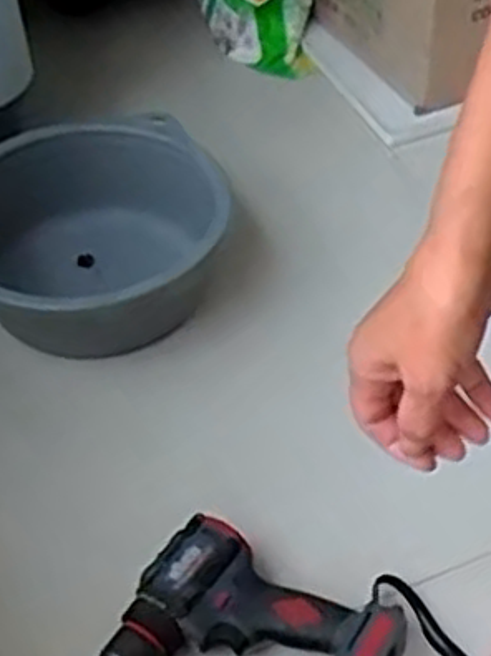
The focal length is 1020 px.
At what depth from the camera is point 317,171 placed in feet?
3.927

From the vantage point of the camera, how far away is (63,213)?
1053 mm

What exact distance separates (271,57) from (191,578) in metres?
0.800

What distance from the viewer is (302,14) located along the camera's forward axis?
1.315 meters

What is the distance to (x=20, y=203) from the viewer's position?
1.030m

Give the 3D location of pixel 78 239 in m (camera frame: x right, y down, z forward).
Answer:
(-0.170, -0.089, 1.058)

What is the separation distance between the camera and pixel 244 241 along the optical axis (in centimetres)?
102.4

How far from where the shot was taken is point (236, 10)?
1.311 metres

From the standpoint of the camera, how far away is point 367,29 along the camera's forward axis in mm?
1291

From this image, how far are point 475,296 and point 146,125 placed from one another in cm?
74.9

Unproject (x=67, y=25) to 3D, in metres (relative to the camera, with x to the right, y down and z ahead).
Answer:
(-0.224, -0.379, 1.321)

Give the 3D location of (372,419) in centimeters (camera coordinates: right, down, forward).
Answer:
(6.5, 4.7, 51.4)

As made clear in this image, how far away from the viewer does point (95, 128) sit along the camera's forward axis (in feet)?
3.633

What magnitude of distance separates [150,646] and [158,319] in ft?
1.197

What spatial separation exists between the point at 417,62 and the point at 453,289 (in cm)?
77.9

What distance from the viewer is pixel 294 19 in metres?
1.312
